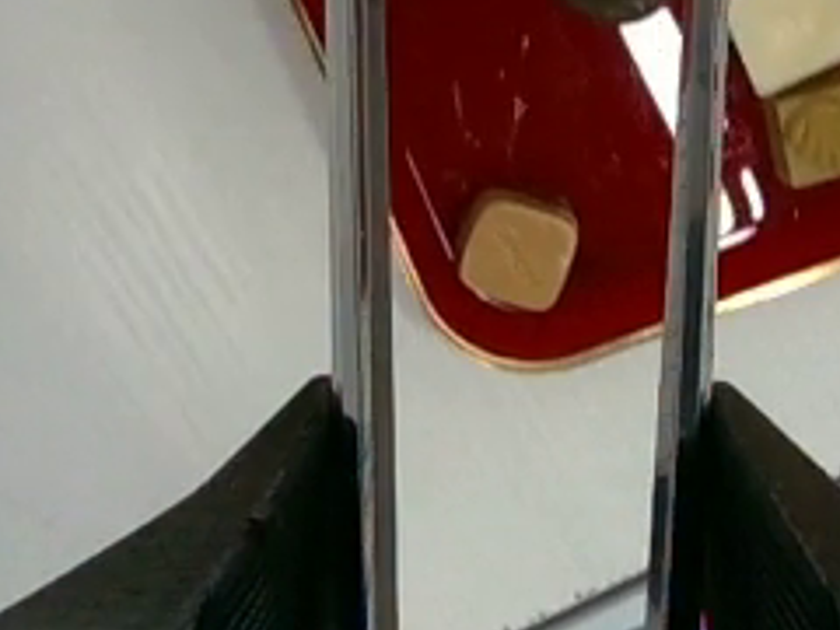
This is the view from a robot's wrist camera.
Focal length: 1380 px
(1) In the camera's image, would moving the cream square at pixel (799,26) straight to the left head it toward the tan square at pixel (519,243)?
Solution: yes
(2) A vertical line sweeps across the photo from left to right. Which does it reach last, the tan square at pixel (519,243) or the cream square at pixel (799,26)?
Solution: the cream square
